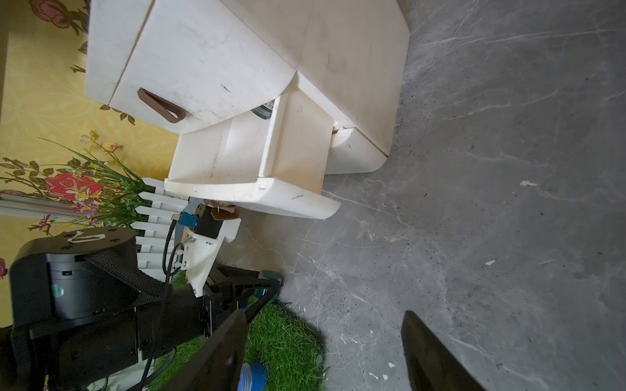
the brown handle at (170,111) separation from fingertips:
239 millimeters
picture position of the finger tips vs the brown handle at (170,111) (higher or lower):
lower
